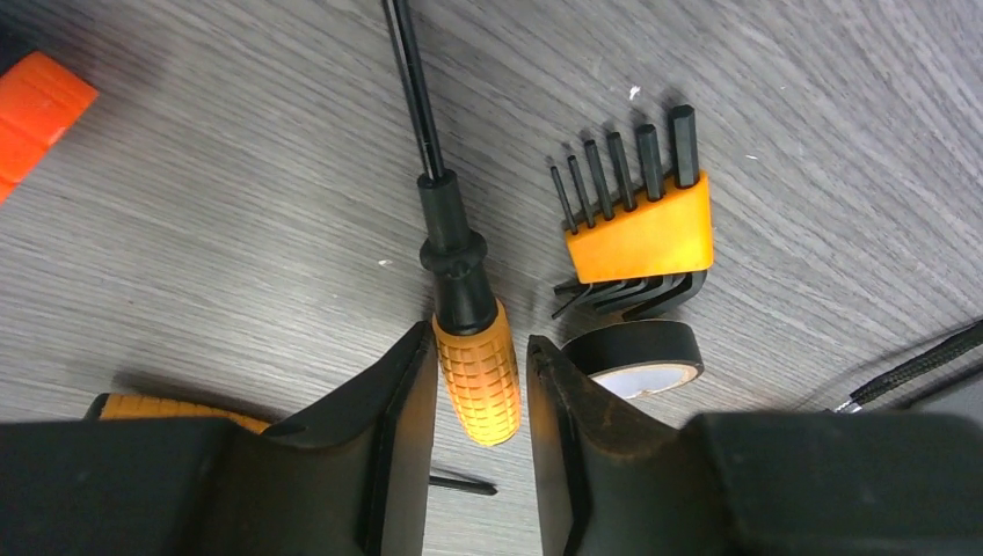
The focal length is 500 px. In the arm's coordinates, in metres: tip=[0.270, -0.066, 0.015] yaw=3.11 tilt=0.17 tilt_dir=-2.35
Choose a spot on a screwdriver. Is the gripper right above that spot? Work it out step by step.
Screwdriver: at (472, 330)
Where the gripper would land: (481, 340)
Gap right in the image ≈ -0.004 m
Gap up in the image ≈ 0.019 m
Image right, in the arm's axes = (cos(yaw), sin(yaw)) = (cos(3.11), sin(3.11)) = (-1.000, 0.032)
Image up, in the arm's axes = (-sin(yaw), cos(yaw)) = (-0.032, -1.000)
Move = gap right × image right + gap up × image up = -0.004 × (-1.000, 0.032) + 0.019 × (-0.032, -1.000) = (0.003, -0.019) m
Target = tip + move = (0.270, -0.066) + (0.003, -0.019) = (0.273, -0.085) m
Length of the move = √(0.003² + (-0.019)²) = 0.019 m
Lined up (within 0.02 m)? 0.019 < 0.02, so yes
